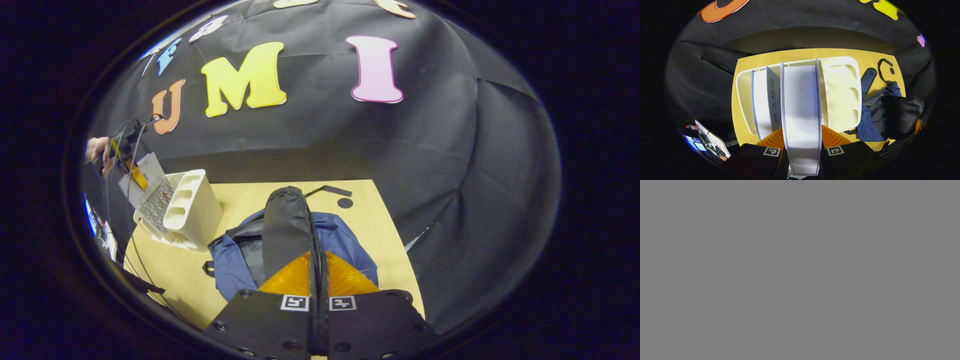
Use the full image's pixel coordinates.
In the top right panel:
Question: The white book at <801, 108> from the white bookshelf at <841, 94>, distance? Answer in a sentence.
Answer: The distance from the white book at <801, 108> to the white bookshelf at <841, 94> is 15.0 cm.

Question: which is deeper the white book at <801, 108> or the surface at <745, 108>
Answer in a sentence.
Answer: Between the surface at <745, 108> and the white book at <801, 108>, the one that lies farther from the camera is the surface at <745, 108>.

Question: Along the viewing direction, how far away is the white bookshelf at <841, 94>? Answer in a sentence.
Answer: The distance from the camera to the white bookshelf at <841, 94> is 20.6 cm.

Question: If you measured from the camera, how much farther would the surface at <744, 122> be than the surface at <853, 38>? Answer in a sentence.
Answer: The additional distance from the camera to the surface at <744, 122>, beyond the surface at <853, 38>, is 7.0 cm.

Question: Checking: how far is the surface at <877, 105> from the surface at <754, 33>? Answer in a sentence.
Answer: In the real scene, the surface at <877, 105> and the surface at <754, 33> are separated by 63.6 cm, point to point.

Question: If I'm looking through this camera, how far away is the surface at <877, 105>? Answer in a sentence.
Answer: The depth of the surface at <877, 105> is 30.1 cm.

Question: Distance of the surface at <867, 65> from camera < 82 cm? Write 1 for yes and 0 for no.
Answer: 1

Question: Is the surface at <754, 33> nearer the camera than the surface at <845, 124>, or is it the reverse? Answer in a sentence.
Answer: Of the two, the surface at <754, 33> and the surface at <845, 124>, the one nearest the camera is the surface at <845, 124>.

